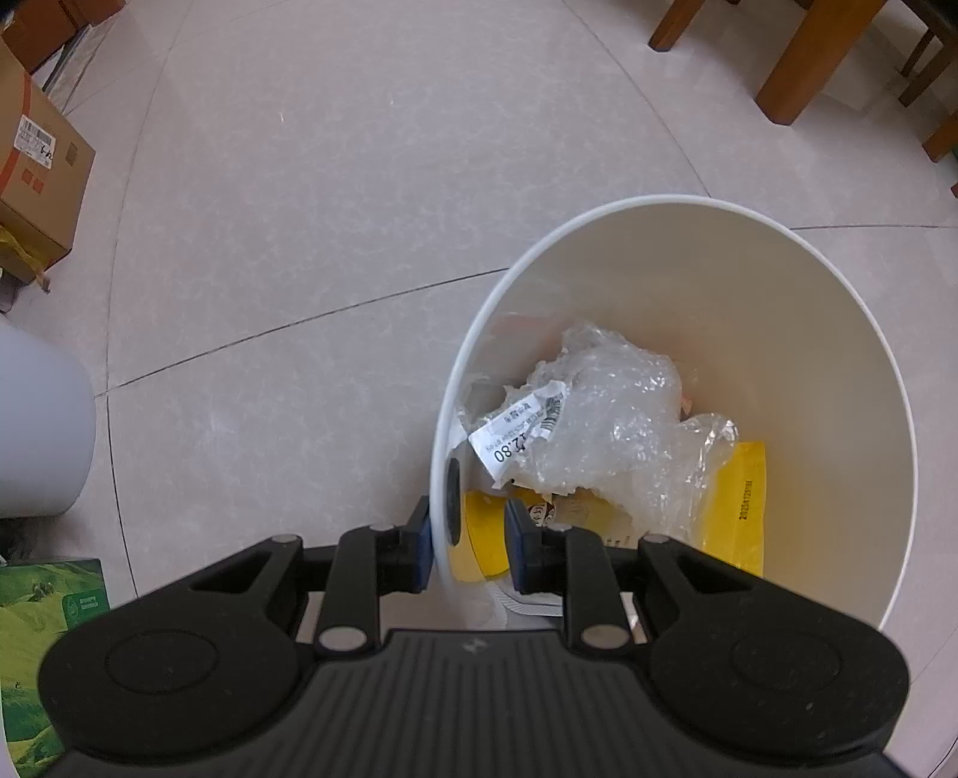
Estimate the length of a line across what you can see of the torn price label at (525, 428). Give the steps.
True size ≈ 5.0 cm
Edge pixels: (482, 462), (567, 396)
Size in the image = √((567 - 482)² + (462 - 396)²) = 108 px
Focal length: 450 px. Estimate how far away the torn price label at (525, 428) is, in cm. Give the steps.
Depth = focal length × true size / size in the image = 450 × 5.0 / 108 = 20.8 cm
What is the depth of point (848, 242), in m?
0.458
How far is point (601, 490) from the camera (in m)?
0.203
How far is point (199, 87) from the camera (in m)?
0.492
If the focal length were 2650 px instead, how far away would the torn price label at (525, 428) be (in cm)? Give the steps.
Depth = focal length × true size / size in the image = 2650 × 5.0 / 108 = 122.7 cm
